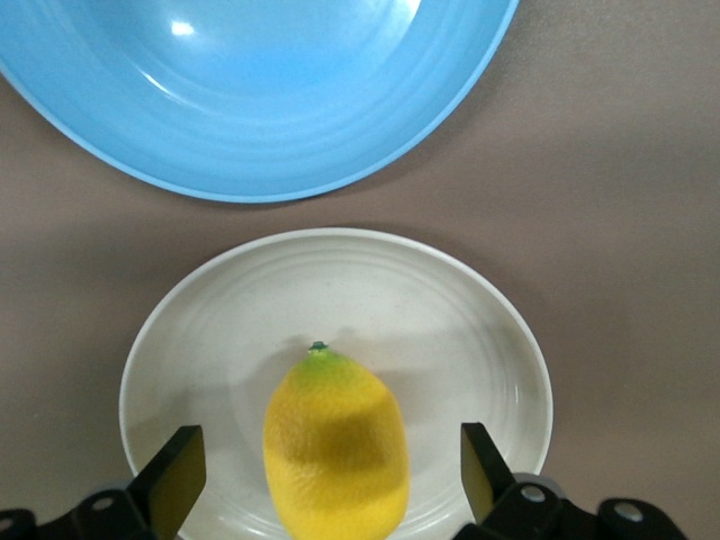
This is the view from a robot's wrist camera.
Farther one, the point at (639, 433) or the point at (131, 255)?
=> The point at (639, 433)
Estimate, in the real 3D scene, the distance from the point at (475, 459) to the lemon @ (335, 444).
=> 2.2 inches
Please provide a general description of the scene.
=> A yellow lemon with a greenish tip rests on a white plate, with part of a blue plate or shallow dish visible above it. Both dishes lie on a plain brownish-grey surface. The two dark fingers of a gripper extend into view from the bottom, one on each side of the lemon.
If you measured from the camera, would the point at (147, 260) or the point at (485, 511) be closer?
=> The point at (485, 511)
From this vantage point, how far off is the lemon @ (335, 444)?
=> 6.4 inches
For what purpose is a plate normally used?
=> A plate is normally used for holding and serving food.
